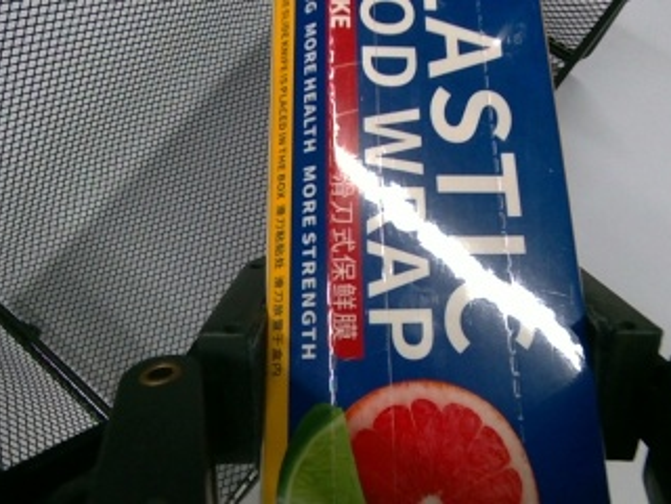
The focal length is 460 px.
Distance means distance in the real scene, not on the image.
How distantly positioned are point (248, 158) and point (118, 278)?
0.095 metres

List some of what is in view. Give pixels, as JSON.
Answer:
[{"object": "box", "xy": [447, 261]}]

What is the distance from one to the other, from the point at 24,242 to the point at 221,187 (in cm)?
11.3

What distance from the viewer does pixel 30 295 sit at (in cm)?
25.5

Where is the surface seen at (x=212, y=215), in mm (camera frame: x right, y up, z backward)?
(-67, 20, -254)

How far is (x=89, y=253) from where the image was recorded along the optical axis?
25.7 centimetres

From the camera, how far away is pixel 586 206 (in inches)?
9.15

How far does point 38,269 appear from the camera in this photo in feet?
0.848

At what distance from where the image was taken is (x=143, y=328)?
0.242m

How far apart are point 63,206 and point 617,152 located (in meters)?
0.309

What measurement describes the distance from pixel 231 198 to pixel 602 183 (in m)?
0.201

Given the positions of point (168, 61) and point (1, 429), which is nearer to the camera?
point (1, 429)

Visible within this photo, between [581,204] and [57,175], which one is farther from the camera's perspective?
[57,175]

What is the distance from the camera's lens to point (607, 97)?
0.806ft

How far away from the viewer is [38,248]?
0.858ft

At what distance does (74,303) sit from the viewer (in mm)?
250

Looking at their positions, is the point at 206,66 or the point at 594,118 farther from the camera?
the point at 206,66

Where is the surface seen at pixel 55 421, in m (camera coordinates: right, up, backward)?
(-0.140, -0.085, -0.238)
